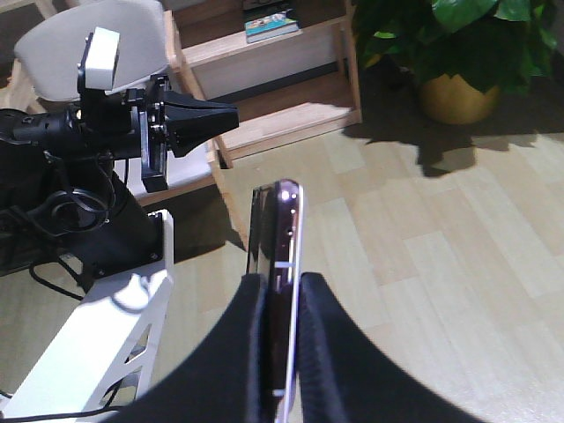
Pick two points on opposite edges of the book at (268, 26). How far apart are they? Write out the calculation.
Physical size ~ 17.1 cm
Edges: (246, 34), (295, 19)
Size in the image = sqrt((295 - 246)**2 + (34 - 19)**2) = 51 px
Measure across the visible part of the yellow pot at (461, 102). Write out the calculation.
Physical size ~ 28.0 cm
Edges: (418, 88), (491, 112)
Size in the image = sqrt((491 - 418)**2 + (112 - 88)**2) = 77 px
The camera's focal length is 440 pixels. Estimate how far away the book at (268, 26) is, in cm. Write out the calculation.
Distance = focal length * physical size / size in the image = 440 * 17.1 / 51 = 147.5 cm
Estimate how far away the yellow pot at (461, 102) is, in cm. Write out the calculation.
Distance = focal length * physical size / size in the image = 440 * 28.0 / 77 = 160.0 cm
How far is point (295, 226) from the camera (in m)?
0.125
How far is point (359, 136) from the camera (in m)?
1.771
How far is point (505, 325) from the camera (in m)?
1.166
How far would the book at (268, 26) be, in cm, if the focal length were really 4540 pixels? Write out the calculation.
Distance = focal length * physical size / size in the image = 4540 * 17.1 / 51 = 1522.2 cm
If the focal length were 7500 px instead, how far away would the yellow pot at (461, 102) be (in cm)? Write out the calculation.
Distance = focal length * physical size / size in the image = 7500 * 28.0 / 77 = 2727.3 cm
